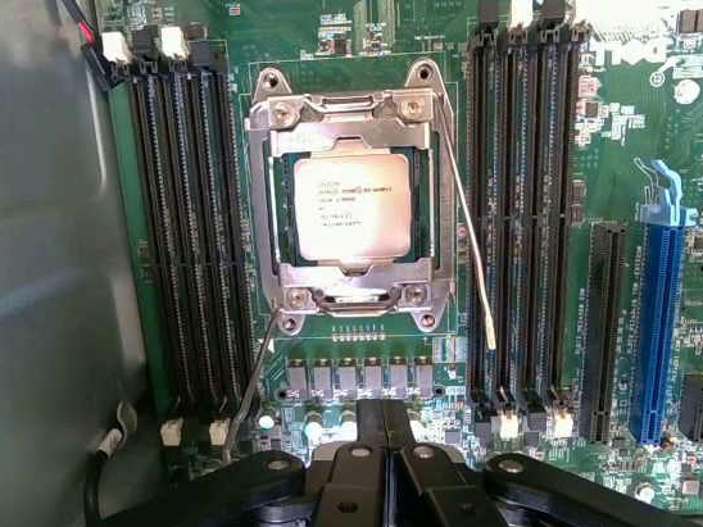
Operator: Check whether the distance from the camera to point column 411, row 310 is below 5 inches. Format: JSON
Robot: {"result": false}
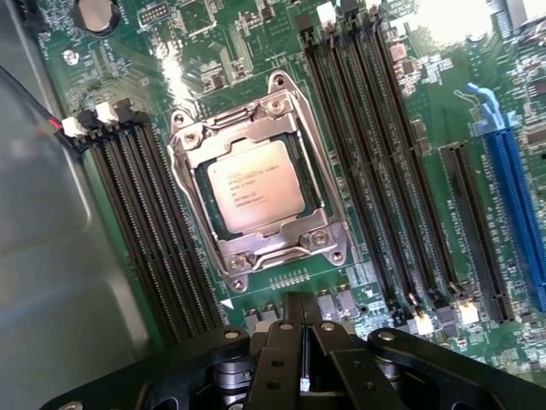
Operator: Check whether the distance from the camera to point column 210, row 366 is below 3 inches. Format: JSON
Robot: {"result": false}
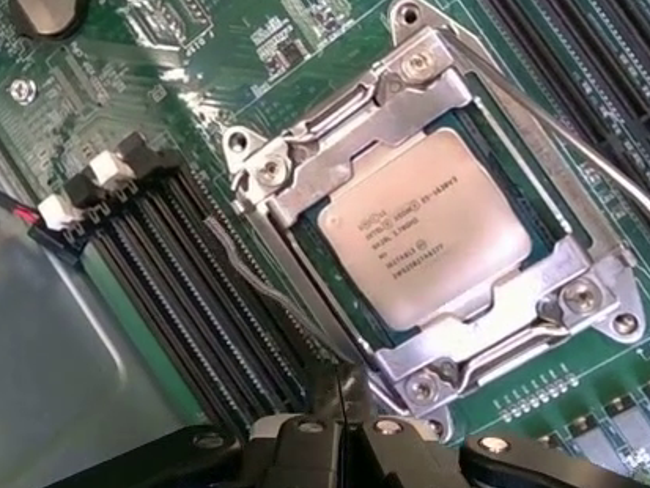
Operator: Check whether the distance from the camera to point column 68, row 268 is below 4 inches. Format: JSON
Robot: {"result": false}
